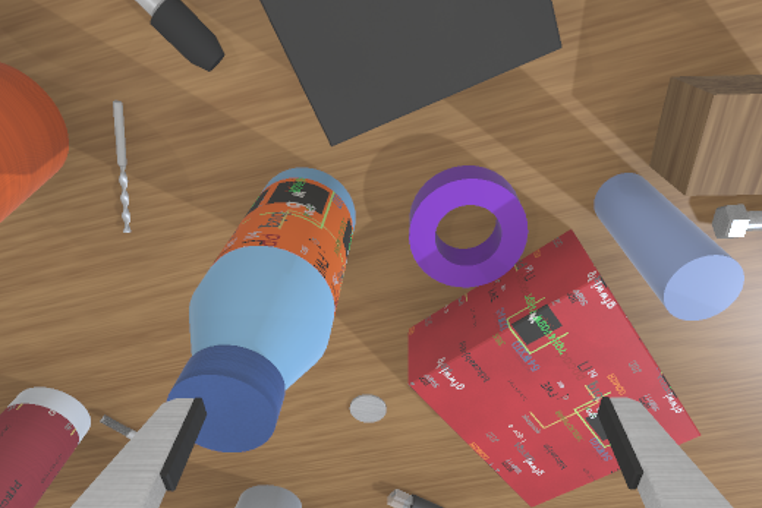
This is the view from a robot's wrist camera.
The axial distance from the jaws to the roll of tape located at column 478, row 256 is 16.0 cm.
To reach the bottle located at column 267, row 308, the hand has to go left.
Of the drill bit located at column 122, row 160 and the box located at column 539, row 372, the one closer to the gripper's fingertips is the box.
